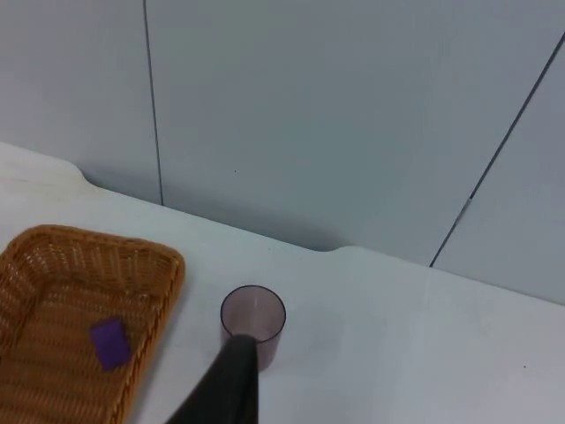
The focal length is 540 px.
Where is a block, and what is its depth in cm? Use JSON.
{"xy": [110, 343], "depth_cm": 59.7}
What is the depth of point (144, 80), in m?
0.65
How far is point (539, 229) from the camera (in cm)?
65.2
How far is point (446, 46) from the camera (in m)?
0.51
